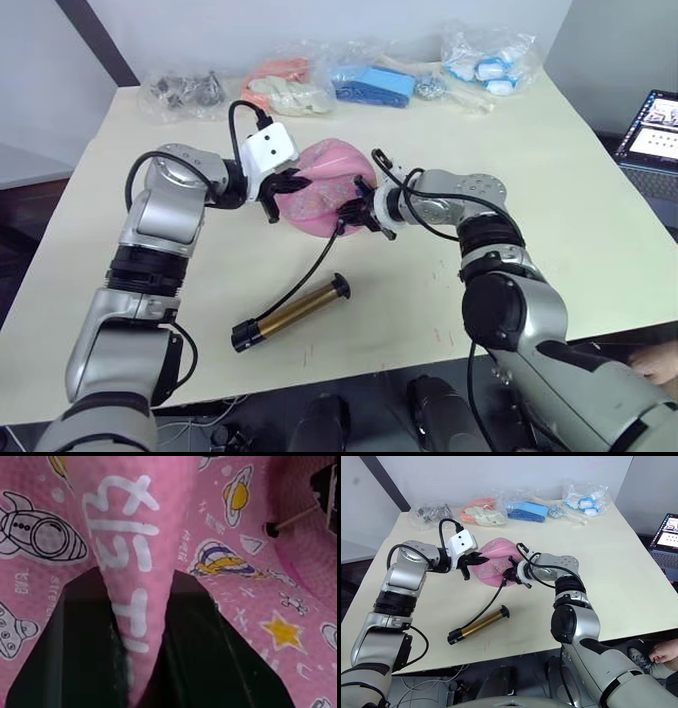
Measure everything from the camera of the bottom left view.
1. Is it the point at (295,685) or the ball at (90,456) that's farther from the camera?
the point at (295,685)
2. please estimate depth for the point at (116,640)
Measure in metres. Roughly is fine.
0.06 metres
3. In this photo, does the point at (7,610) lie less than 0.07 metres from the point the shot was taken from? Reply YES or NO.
NO
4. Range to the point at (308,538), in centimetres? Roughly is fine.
15 centimetres
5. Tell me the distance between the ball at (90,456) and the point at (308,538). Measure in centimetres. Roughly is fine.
10 centimetres
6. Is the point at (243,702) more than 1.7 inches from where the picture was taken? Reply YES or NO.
YES
